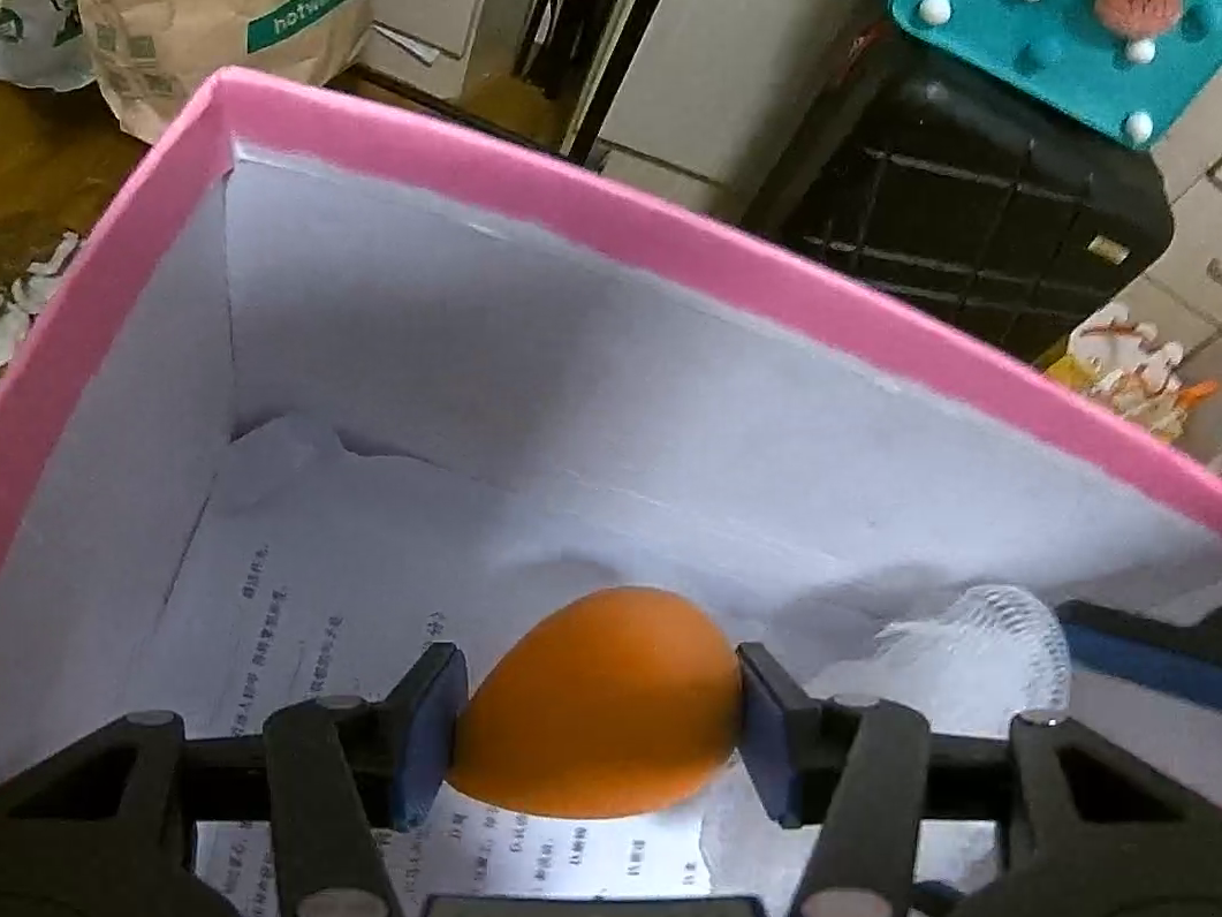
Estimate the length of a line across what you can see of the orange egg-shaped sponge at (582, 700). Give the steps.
Actual size ~ 4.1 cm
Edge pixels: (478, 690), (738, 715)
Size in the image = sqrt((738 - 478)**2 + (715 - 690)**2) = 261 px
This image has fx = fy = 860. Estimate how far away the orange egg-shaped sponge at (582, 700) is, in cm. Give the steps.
Distance from the camera = focal length * actual size / size in the image = 860 * 4.1 / 261 = 13.5 cm
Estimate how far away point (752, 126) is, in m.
0.93
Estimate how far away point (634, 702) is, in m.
0.12
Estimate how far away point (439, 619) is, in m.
0.18
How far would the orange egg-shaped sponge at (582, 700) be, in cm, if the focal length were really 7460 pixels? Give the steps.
Distance from the camera = focal length * actual size / size in the image = 7460 * 4.1 / 261 = 117.2 cm
